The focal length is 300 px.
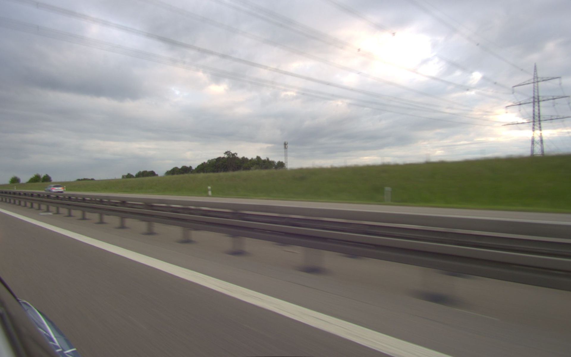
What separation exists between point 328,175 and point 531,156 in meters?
17.3

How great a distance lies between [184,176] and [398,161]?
37.8 m

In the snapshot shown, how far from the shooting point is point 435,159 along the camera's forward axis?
104 ft

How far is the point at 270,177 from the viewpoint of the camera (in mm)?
38847

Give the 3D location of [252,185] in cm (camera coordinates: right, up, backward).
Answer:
(-340, -87, -3495)

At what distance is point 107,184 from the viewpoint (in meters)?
67.0

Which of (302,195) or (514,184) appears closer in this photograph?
(514,184)

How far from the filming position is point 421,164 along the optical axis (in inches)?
1271

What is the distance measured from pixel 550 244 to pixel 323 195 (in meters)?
22.4

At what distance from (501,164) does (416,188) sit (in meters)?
8.07

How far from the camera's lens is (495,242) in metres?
5.12

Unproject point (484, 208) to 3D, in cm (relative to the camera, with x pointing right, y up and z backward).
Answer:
(1101, -160, -1606)

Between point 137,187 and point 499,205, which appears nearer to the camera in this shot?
point 499,205

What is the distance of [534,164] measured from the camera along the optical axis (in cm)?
2280

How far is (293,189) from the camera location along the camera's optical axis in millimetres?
30298

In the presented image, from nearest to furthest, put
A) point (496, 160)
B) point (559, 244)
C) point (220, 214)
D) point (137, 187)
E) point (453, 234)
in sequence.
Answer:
point (559, 244)
point (453, 234)
point (220, 214)
point (496, 160)
point (137, 187)

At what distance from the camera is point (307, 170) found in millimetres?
39493

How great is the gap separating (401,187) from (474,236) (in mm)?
19578

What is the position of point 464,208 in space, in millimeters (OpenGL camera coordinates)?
(10055, -1674, -16311)

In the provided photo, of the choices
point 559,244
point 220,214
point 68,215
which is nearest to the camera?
point 559,244

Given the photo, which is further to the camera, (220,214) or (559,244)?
(220,214)

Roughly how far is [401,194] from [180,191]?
1205 inches

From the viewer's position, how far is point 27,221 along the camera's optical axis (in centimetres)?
1213
